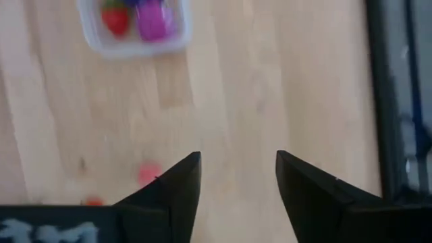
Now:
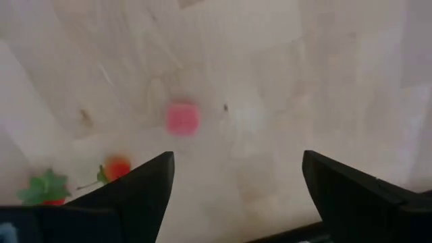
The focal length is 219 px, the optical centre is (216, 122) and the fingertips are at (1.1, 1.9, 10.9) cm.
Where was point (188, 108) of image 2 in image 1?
[154, 167]
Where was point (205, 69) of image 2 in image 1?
[169, 146]
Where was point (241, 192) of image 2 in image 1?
out of view
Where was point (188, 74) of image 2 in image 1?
[158, 148]
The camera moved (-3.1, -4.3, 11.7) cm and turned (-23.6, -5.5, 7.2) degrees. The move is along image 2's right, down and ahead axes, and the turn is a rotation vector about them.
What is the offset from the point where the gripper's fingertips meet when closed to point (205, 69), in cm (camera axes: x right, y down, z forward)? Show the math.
In image 1: (169, 146)
Lens distortion: small
Corrected for the turn = (169, 146) rotated by (23.6, 5.5, -7.2) degrees = (187, 59)
Disparity in x = 187 − 205 = -18 px
Pixels from centre = 187 − 216 = -29 px
Depth = (focal length × move right − pixels from centre × move ahead) ÷ disparity = (219 × (-3.1) − (-29) × 11.7) ÷ (-18) = (-678.9 − (-339.3)) ÷ (-18) = -339.6 ÷ (-18) = 18.9 cm
Right of the camera = (x − centre x) × depth ÷ focal length = (205 − 216) × 18.9 ÷ 219 = -0.9 cm
Down from the camera = (y − centre y) × depth ÷ focal length = (69 − 122) × 18.9 ÷ 219 = -4.6 cm
From the fingertips = (right, down, depth) − fingertips = (-0.9, -4.6, 18.9) − (1.1, 1.9, 10.9) = (-2.0, -6.5, 8.0) cm
Between the fingers? no
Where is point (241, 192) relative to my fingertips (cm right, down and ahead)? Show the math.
In image 1: out of view, so can't triangulate
Estimated depth ≈ 26.1 cm
Right of the camera = (x − centre x) × depth ÷ focal length = (241 − 216) × 26.1 ÷ 219 = 3.0 cm
Down from the camera = (y − centre y) × depth ÷ focal length = (192 − 122) × 26.1 ÷ 219 = 8.3 cm
From the fingertips = (right, down, depth) − fingertips = (3.0, 8.3, 26.1) − (1.1, 1.9, 10.9) = (1.9, 6.4, 15.2) cm
Between the fingers? no
